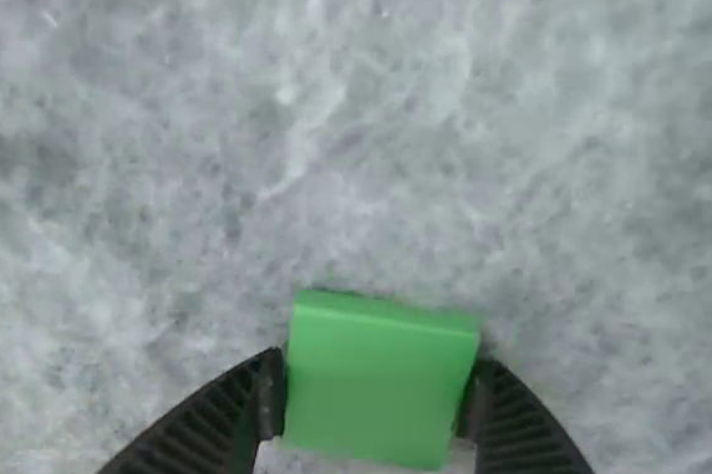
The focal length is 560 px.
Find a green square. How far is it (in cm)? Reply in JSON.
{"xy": [379, 370], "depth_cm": 10.8}
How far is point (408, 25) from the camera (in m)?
0.089
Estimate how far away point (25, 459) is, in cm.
13.8
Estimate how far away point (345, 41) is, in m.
0.090
